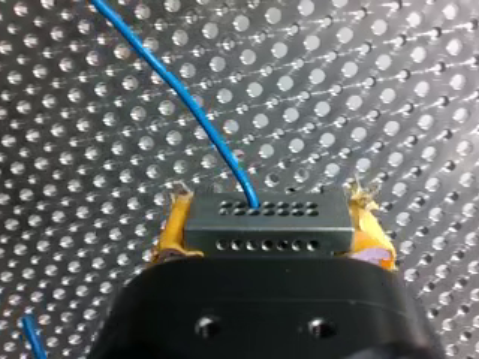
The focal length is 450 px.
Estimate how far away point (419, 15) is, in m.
0.257
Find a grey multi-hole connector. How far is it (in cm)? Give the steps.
Pixel: (300, 223)
Edge pixels: (184, 227), (350, 221)
Span in pixels = sqrt((350 - 184)**2 + (227 - 221)**2) = 166 px
Real span ~ 4.3 cm
Distance from the camera = focal length * real span / span in pixels = 450 * 4.3 / 166 = 11.7 cm
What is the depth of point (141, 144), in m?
0.303
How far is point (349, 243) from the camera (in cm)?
11.4
